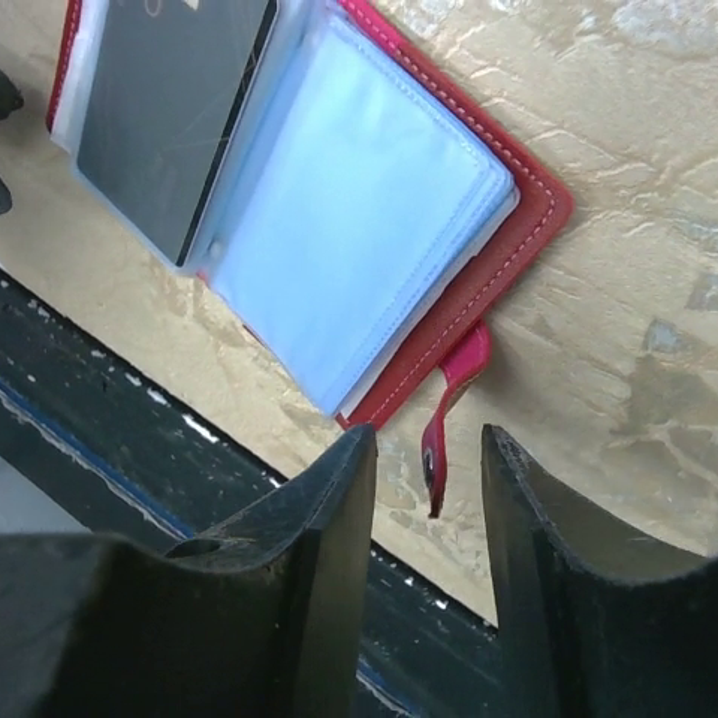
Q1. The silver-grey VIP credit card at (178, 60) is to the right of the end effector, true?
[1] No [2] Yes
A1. [1]

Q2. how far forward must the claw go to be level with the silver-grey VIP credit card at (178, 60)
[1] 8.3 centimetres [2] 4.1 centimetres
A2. [1]

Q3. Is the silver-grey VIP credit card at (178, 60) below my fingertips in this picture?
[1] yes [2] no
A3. [2]

